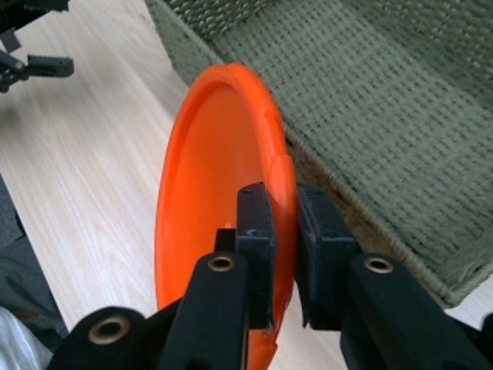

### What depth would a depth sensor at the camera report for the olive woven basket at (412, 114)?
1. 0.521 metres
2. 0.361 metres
2

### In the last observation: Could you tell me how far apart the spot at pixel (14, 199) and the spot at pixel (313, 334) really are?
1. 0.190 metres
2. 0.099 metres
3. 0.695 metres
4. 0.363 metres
4

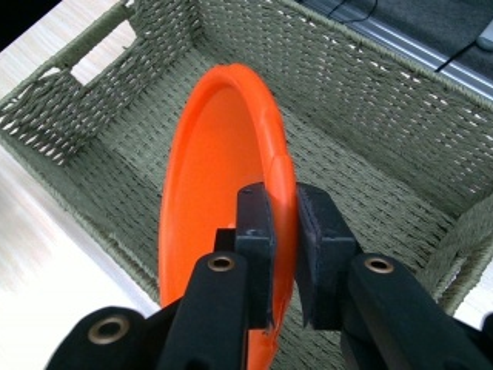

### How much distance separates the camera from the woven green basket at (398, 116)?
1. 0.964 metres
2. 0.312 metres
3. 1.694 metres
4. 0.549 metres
2

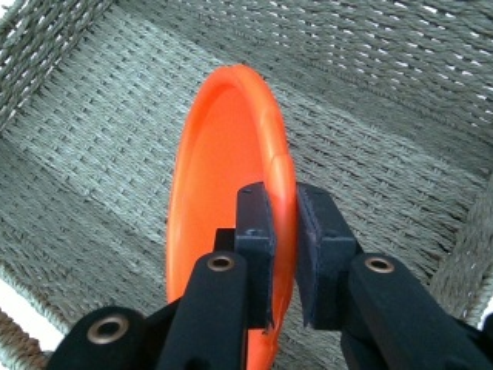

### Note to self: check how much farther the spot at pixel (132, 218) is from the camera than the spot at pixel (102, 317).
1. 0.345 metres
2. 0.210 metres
2

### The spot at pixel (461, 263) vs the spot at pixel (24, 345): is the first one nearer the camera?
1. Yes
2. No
2

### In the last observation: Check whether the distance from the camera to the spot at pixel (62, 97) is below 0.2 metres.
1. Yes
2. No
2

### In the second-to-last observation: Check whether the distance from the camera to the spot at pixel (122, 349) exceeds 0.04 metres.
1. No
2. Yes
2

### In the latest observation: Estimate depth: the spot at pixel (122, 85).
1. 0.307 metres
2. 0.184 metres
1

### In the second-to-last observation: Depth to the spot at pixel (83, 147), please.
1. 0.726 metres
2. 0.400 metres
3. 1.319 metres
2

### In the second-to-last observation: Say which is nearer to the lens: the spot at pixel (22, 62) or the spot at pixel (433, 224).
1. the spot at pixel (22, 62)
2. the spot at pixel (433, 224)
2

